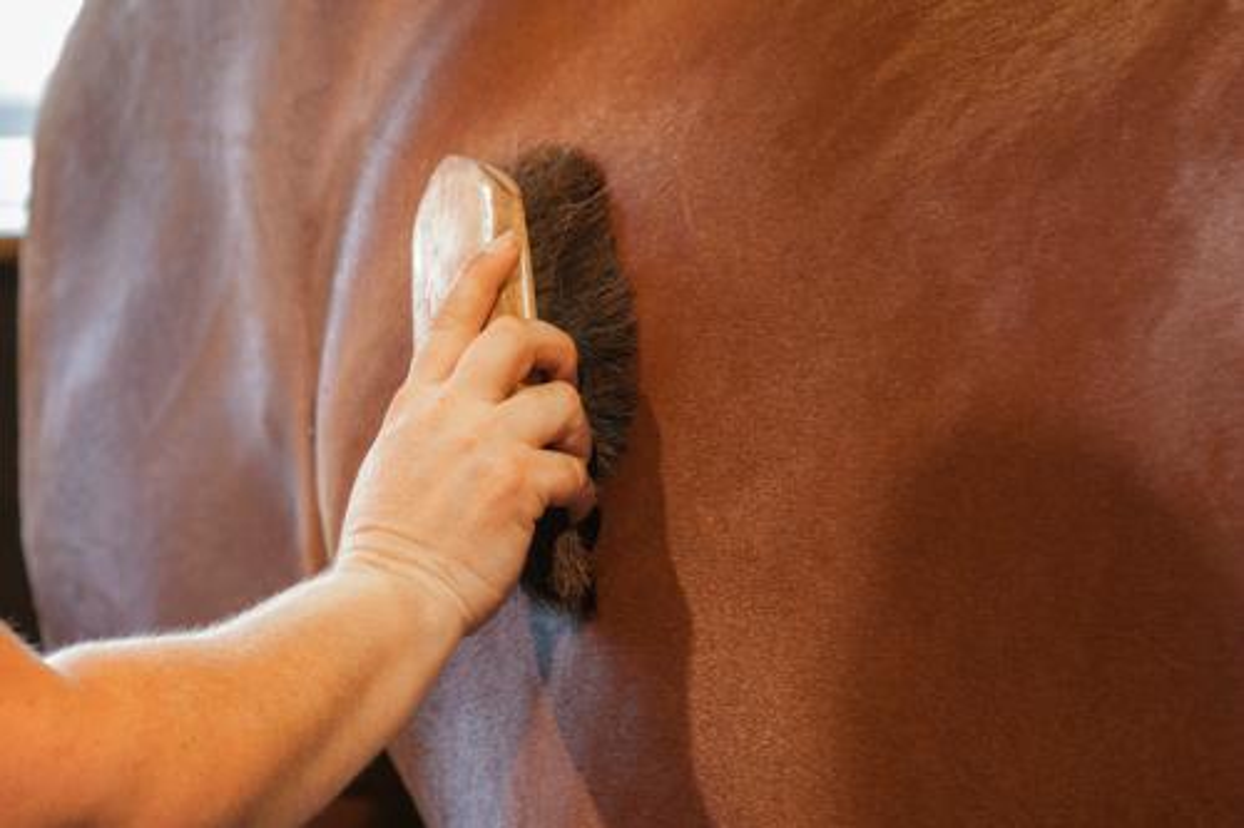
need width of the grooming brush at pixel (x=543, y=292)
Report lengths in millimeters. approximately 89 millimeters
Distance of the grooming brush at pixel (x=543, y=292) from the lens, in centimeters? approximately 103.2 centimeters
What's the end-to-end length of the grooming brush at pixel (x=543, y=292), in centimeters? approximately 18.5 centimeters
